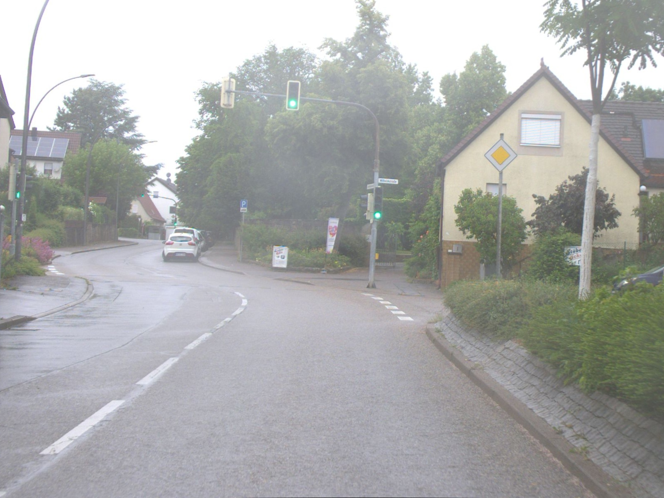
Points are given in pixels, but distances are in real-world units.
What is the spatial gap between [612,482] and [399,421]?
333 centimetres

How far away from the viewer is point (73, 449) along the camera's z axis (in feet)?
32.4

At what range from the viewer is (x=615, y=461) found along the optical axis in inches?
349

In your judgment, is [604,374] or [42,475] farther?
[604,374]

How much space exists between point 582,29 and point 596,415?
21.8 feet

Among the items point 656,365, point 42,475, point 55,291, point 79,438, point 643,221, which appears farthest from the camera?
point 643,221

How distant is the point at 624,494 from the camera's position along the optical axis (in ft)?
25.7

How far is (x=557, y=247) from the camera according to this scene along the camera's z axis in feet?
145

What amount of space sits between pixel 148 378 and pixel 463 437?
200 inches

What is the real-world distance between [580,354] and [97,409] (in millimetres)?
4005

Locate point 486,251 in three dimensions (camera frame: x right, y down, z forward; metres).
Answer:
(5.36, 0.10, 49.34)

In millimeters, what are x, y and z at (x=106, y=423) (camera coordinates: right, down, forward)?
(-1744, 1346, 11050)

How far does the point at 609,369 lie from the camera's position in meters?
10.1

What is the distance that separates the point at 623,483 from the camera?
8.04m

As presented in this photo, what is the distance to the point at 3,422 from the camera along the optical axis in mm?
11068

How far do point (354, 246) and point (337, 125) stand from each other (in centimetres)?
763

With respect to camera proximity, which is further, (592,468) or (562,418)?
(562,418)

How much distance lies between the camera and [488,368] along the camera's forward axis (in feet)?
48.5

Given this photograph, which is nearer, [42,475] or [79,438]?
[42,475]

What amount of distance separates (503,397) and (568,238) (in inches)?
1257

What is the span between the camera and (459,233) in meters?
49.5

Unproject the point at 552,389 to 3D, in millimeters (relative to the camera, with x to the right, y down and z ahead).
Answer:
(1888, 1189, 12119)

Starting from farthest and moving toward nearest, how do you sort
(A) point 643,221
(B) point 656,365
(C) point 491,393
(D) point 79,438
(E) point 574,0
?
(A) point 643,221, (E) point 574,0, (C) point 491,393, (D) point 79,438, (B) point 656,365
